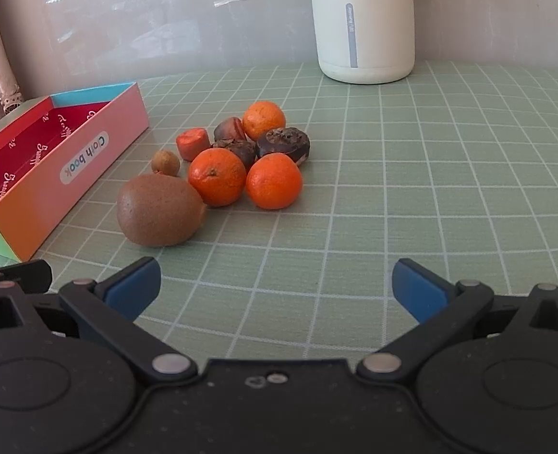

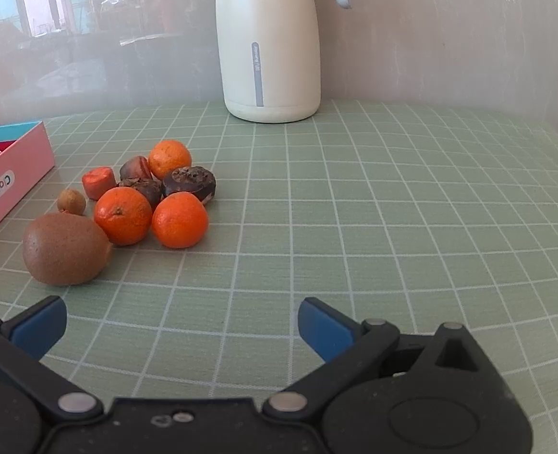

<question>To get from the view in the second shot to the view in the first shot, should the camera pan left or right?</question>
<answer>Left</answer>
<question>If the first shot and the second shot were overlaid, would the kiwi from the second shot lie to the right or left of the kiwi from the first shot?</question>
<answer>Left</answer>
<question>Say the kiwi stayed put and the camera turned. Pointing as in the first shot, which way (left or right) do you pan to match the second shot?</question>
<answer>Right</answer>
